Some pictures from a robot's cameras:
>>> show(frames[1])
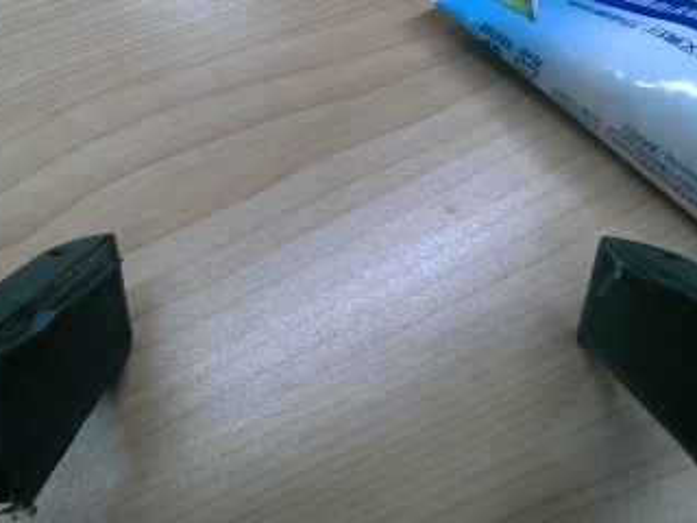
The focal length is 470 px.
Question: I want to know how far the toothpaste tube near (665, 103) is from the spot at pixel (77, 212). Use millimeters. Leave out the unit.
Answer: 131

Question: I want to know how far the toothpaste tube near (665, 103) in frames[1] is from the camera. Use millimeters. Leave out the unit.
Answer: 101

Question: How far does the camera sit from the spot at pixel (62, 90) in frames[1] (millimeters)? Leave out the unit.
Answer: 119

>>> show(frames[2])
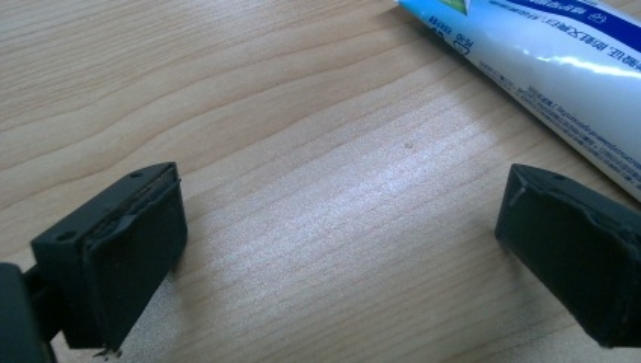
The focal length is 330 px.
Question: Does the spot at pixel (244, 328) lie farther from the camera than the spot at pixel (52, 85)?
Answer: No

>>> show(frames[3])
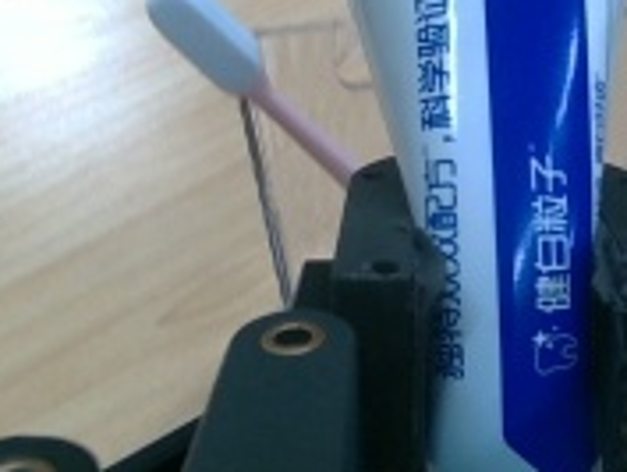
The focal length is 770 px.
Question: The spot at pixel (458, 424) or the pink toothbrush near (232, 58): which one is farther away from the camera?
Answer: pink toothbrush near (232, 58)

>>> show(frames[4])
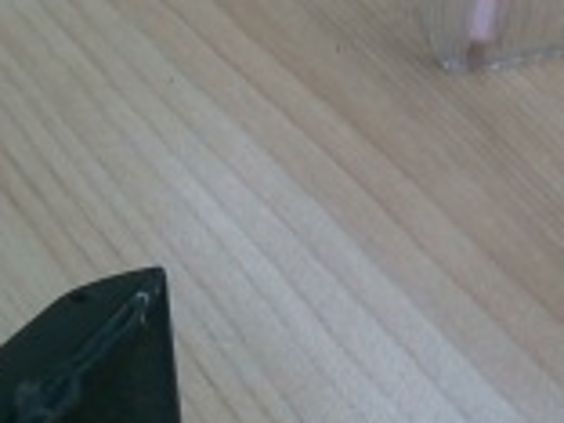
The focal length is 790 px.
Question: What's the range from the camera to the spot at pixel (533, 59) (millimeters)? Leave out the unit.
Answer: 205

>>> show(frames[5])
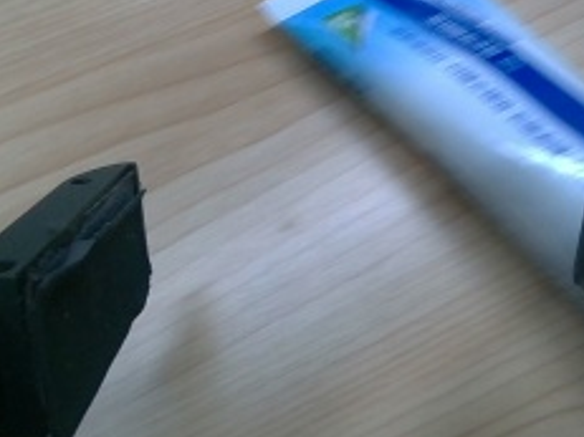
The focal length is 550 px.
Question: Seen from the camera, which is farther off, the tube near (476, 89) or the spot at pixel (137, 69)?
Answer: spot at pixel (137, 69)

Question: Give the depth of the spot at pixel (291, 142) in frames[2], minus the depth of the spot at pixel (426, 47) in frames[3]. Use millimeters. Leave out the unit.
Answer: 23

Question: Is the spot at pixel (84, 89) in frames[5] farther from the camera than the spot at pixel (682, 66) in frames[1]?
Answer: Yes

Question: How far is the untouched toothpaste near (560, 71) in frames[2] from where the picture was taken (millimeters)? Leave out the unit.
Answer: 98

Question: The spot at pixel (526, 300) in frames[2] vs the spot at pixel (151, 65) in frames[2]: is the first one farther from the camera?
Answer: No

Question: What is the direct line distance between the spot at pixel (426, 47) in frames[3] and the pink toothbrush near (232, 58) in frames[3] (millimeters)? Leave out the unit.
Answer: 99

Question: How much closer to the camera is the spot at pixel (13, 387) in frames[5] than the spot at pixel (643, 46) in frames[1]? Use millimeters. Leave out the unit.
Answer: 34

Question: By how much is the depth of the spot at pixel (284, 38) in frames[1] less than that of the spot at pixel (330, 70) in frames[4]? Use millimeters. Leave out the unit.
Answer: 82

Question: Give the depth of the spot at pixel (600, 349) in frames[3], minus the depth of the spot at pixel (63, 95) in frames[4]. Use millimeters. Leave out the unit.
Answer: -133

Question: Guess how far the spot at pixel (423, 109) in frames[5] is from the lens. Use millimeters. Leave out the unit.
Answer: 132

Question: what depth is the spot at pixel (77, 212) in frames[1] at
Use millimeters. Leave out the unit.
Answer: 106

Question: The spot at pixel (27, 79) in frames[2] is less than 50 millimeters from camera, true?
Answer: No

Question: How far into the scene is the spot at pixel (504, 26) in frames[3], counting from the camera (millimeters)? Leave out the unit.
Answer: 85

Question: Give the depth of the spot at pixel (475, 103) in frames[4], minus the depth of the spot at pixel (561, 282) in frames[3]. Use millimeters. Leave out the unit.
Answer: 114

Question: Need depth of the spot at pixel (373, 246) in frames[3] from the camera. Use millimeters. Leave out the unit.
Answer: 87

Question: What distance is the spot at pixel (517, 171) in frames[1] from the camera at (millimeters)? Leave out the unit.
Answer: 118

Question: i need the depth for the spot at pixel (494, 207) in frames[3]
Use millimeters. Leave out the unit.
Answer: 87

